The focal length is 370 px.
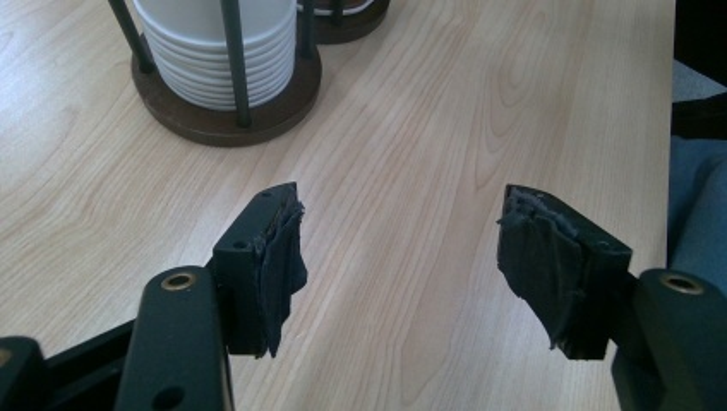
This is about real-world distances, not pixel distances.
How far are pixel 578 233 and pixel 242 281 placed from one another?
6.8 cm

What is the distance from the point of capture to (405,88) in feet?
0.825

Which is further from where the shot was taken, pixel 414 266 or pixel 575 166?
pixel 575 166

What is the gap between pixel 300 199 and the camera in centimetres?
20.2

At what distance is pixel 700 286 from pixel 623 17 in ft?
1.237

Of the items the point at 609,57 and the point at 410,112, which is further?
the point at 609,57

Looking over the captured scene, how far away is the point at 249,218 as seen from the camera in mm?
82

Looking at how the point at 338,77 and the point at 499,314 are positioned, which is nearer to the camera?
the point at 499,314

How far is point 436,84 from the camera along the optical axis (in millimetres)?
258

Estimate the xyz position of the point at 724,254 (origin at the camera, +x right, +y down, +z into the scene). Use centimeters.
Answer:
(20.5, 2.8, 21.0)

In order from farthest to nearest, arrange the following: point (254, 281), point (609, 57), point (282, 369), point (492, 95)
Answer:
point (609, 57) → point (492, 95) → point (282, 369) → point (254, 281)

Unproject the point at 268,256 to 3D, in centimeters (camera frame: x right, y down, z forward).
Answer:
(-2.0, 1.0, 7.7)

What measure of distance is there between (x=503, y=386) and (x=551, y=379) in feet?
0.089

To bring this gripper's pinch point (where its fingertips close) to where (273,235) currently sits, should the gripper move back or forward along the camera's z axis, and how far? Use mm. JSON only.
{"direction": "back", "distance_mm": 33}

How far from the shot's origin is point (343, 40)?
0.256 meters

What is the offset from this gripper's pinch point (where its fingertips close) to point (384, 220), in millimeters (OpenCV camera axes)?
(2, 1, 93)

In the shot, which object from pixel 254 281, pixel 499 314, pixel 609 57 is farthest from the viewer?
pixel 609 57

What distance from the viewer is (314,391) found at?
16.4cm

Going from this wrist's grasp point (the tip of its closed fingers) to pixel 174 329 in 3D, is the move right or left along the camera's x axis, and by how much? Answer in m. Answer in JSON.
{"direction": "left", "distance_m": 0.038}

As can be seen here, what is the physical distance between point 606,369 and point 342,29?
10.03 inches

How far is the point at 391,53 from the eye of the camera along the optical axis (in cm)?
26.3

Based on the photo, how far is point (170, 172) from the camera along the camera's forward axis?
0.640ft

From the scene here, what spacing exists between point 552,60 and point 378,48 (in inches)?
5.63

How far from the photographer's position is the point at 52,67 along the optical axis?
20.8 centimetres

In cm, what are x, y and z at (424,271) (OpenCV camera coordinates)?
(3.2, 3.5, 19.8)

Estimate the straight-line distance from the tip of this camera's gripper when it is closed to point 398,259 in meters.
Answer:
0.087

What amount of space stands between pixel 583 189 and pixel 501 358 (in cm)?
12.9
